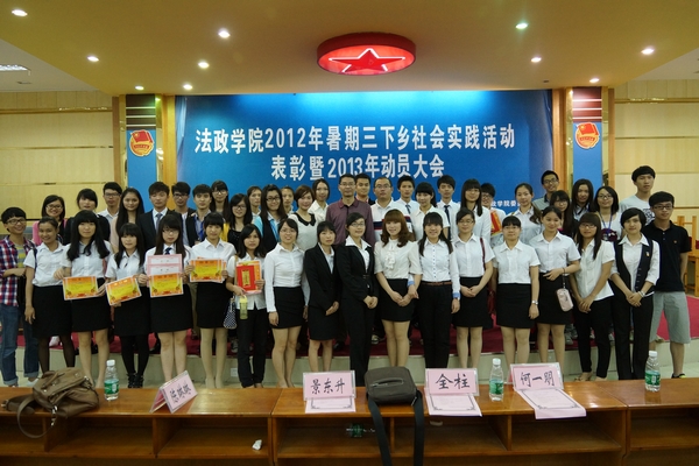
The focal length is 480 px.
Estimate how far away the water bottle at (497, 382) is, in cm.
250.0
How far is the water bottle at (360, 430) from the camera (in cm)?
213.0
